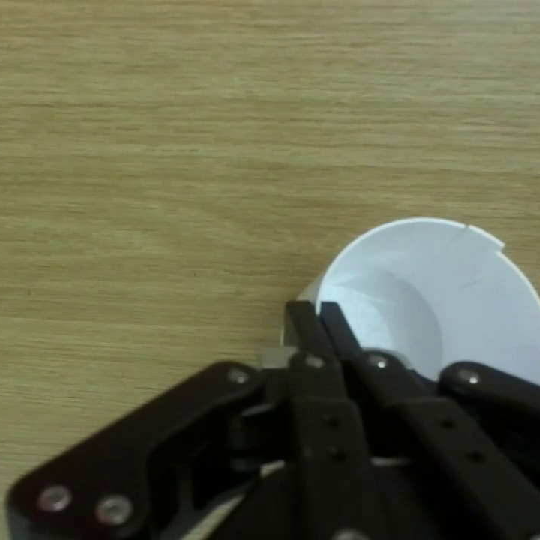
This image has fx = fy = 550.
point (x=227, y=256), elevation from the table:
0.000 m.
